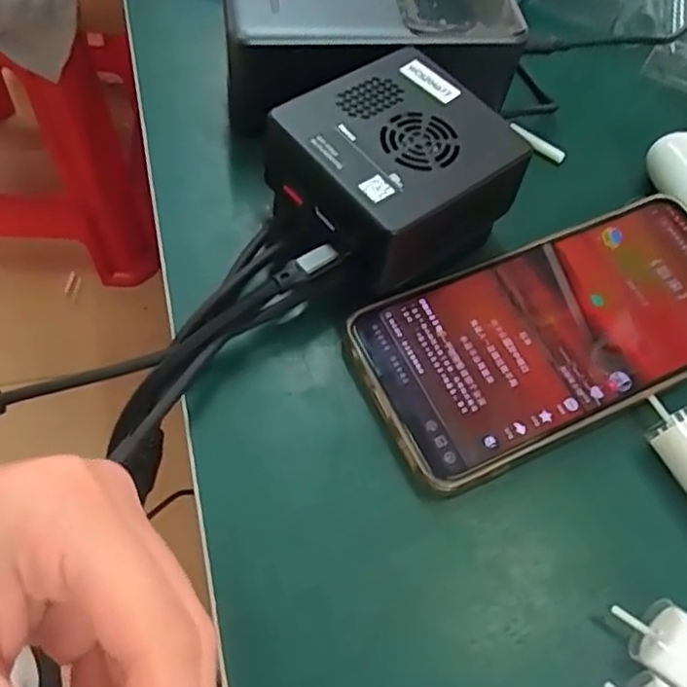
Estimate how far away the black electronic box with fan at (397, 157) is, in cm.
26.0
